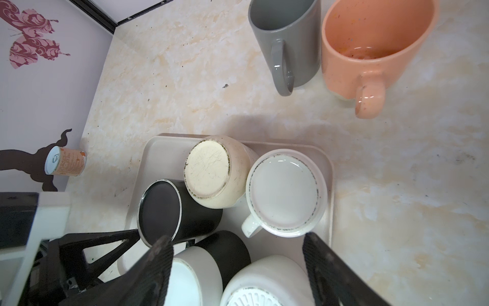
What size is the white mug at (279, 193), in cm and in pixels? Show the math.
Real size ≈ 8.0 cm
Edge pixels: (245, 193), (327, 193)
Size in the image = 327 − 245 = 82 px
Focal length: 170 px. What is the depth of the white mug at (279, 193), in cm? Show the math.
Depth = focal length × real size ÷ size in the image = 170 × 8.0 ÷ 82 = 16.6 cm
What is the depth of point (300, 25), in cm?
18.0
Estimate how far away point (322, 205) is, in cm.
15.8
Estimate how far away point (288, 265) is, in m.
0.196
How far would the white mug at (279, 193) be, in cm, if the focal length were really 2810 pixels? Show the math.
Depth = focal length × real size ÷ size in the image = 2810 × 8.0 ÷ 82 = 274.1 cm
